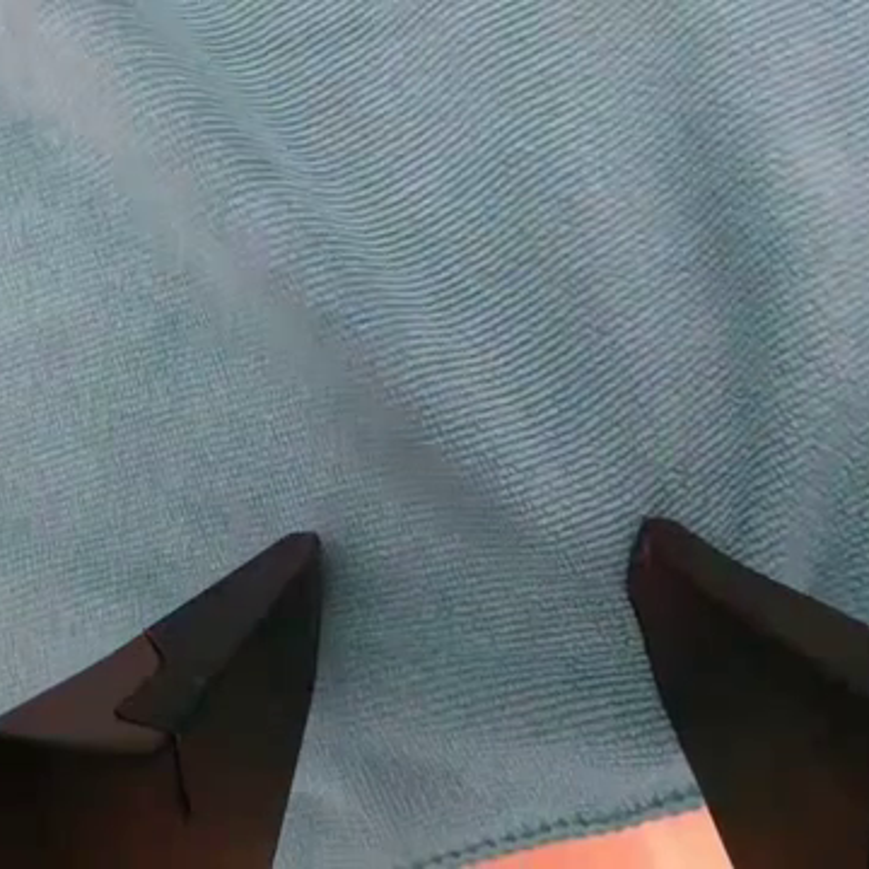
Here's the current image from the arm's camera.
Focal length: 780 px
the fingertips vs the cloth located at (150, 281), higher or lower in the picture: Lower.
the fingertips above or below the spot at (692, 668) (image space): Above.
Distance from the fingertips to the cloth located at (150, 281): 6.7 centimetres.
